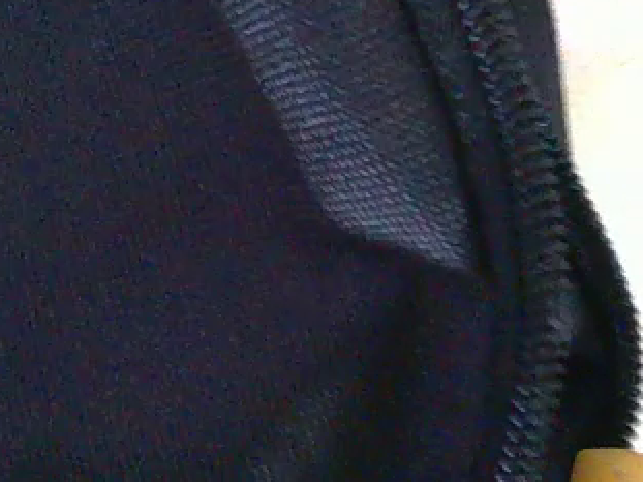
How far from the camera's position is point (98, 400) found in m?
0.14

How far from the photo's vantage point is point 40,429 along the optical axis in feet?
0.44

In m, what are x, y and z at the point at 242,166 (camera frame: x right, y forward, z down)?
(-0.013, 0.133, -0.012)

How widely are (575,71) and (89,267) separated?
0.09 m

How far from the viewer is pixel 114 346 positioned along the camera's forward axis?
0.14 metres

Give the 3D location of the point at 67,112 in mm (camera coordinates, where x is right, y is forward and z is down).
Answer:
(-44, 135, -22)

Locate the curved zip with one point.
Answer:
(522,207)

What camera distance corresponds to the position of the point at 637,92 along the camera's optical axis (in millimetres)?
151

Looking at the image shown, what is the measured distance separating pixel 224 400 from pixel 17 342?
3.7 centimetres

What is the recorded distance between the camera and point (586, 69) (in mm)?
151

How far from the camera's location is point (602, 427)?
0.328 ft

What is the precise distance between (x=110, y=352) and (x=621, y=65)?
104 millimetres

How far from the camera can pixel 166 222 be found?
0.14 m

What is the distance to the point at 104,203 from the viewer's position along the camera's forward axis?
136 mm

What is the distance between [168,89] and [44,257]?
0.118 ft
